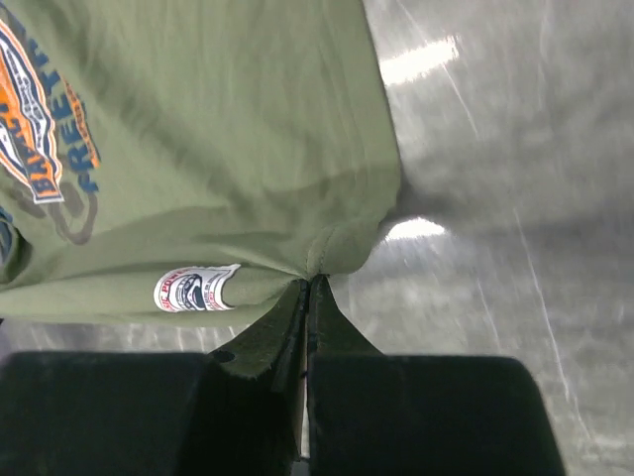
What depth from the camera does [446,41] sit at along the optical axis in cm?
14.6

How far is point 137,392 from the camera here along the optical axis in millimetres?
32

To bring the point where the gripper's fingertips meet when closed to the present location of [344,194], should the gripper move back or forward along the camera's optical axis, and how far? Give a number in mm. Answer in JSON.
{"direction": "forward", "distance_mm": 40}

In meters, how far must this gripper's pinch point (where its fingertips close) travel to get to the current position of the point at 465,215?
0.072

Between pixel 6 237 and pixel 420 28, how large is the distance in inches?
18.24

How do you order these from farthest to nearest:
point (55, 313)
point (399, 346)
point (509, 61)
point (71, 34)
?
point (55, 313), point (71, 34), point (399, 346), point (509, 61)

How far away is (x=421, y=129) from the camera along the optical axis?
6.40 inches

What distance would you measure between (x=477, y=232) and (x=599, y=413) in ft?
0.303

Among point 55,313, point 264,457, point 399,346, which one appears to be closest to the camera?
point 264,457

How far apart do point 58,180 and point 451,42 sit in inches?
13.14

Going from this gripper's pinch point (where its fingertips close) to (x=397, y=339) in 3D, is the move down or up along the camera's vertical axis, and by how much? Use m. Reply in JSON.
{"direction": "down", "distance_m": 0.037}

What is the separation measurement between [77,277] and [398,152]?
302 mm

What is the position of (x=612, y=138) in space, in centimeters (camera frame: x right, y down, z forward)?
(9.7, -3.3, 13.0)

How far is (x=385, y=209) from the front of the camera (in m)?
0.182

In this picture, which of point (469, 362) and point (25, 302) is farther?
point (25, 302)

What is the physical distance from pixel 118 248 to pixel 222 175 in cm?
14.1

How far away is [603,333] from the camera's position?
5.99 inches

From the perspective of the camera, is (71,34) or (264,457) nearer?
(264,457)

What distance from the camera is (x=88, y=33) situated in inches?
9.60

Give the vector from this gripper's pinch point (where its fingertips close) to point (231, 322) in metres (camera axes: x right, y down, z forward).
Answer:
(-0.058, 0.041, 0.116)

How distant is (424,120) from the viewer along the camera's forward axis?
0.160m

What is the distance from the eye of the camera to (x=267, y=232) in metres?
0.219

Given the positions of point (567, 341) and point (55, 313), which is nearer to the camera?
point (567, 341)

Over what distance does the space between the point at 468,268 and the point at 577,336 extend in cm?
5.0

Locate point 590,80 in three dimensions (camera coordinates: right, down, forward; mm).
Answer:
(88, -51, 128)

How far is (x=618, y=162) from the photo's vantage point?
0.131 meters

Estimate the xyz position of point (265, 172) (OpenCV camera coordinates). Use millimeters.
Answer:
(-31, -34, 208)
